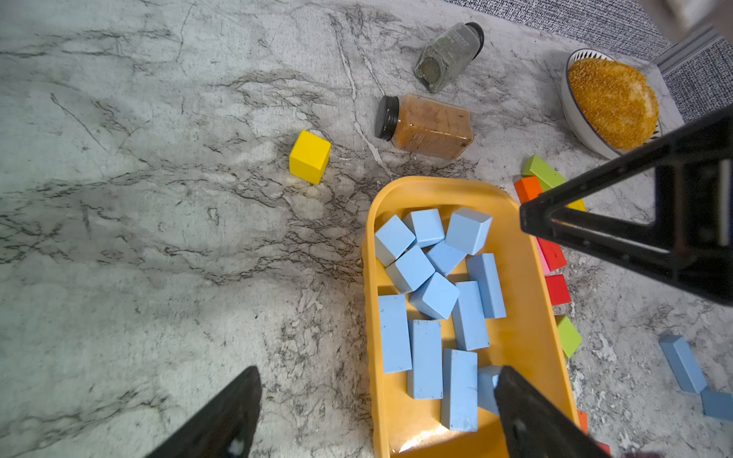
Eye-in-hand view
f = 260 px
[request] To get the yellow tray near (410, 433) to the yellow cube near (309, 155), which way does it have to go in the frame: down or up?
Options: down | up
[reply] up
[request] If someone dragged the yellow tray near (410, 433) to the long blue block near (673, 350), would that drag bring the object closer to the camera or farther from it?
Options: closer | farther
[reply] farther
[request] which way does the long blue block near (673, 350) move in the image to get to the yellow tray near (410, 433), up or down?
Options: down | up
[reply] down
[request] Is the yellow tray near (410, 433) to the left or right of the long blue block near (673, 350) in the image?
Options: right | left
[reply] left
